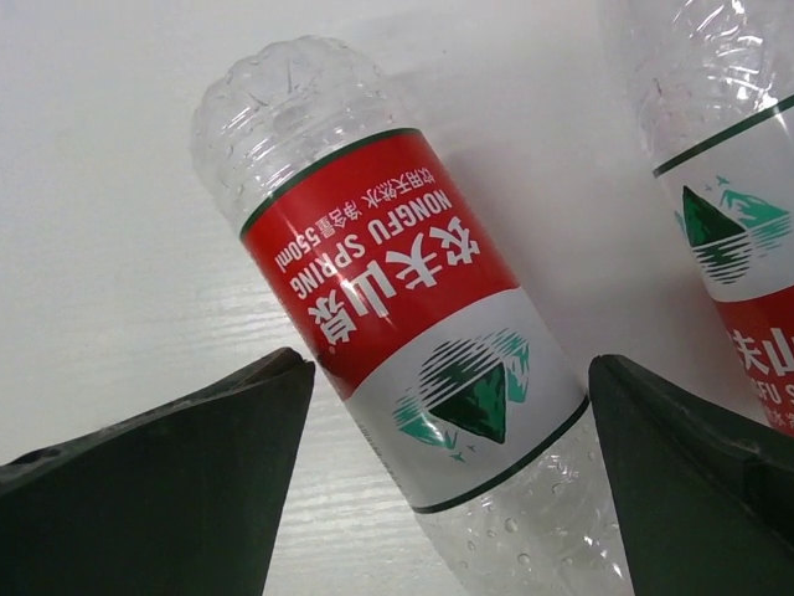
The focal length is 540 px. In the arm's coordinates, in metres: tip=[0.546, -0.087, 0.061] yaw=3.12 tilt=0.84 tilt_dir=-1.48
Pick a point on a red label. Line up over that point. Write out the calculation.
Red label: pixel (367, 242)
Spot straight below the gripper: (448, 361)
Offset right in the image ≈ -0.016 m
Offset up in the image ≈ 0.032 m
Image right, in the arm's axes = (cos(yaw), sin(yaw)) = (cos(3.12), sin(3.12)) = (-1.000, 0.022)
Image up, in the arm's axes = (-sin(yaw), cos(yaw)) = (-0.022, -1.000)
Move = offset right × image right + offset up × image up = -0.016 × (-1.000, 0.022) + 0.032 × (-0.022, -1.000) = (0.015, -0.032) m
Goal = tip + move = (0.546, -0.087) + (0.015, -0.032) = (0.561, -0.119) m
Length of the move = √(0.015² + (-0.032)²) = 0.035 m
Already lined up (within 0.02 m)? 0.035 ≥ 0.02, so no
